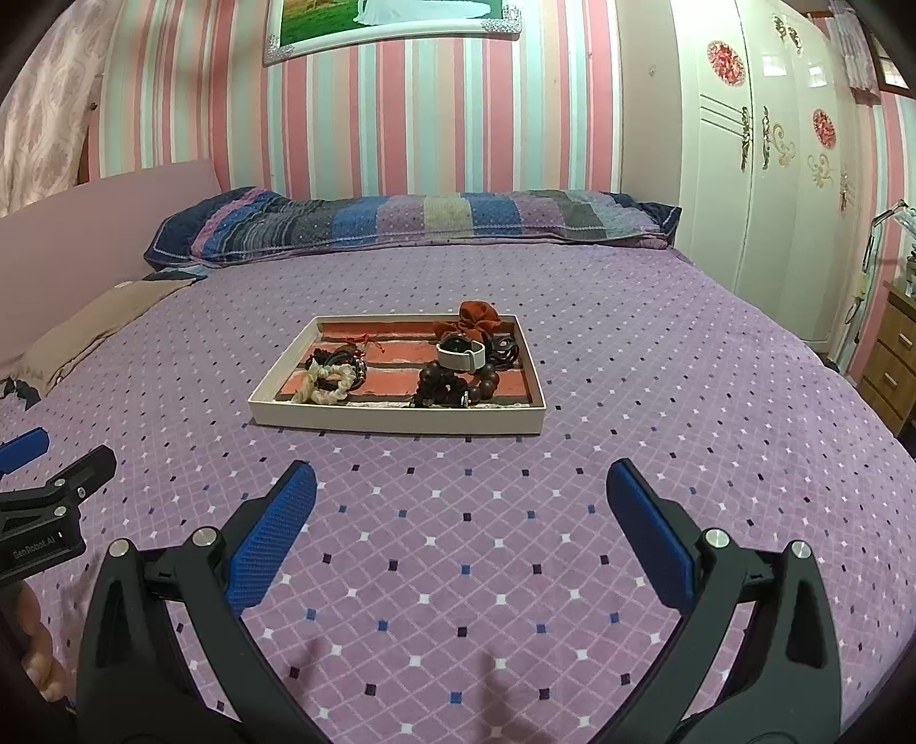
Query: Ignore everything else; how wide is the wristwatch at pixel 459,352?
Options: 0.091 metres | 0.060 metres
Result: 0.060 metres
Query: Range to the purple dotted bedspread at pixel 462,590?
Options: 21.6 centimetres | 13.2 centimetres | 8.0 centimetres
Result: 21.6 centimetres
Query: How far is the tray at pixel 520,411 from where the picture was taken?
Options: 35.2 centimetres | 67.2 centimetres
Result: 35.2 centimetres
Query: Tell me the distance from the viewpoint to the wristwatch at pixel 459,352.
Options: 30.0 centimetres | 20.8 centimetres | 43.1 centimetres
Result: 43.1 centimetres
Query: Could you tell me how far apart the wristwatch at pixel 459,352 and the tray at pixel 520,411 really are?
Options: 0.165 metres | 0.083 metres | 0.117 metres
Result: 0.117 metres
